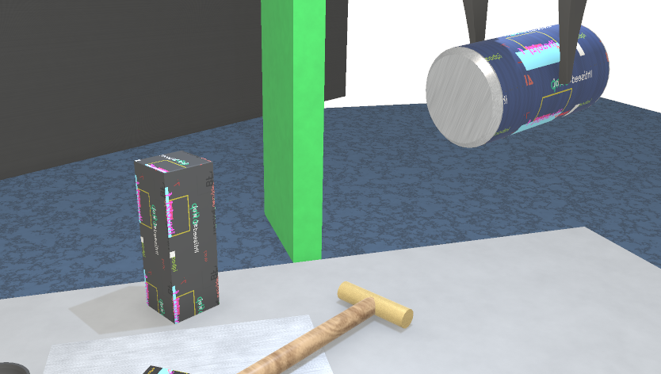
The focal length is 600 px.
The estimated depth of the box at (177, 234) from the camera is 75.9 cm.
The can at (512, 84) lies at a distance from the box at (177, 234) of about 50.8 cm.
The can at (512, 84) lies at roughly 37.0 cm from the camera.
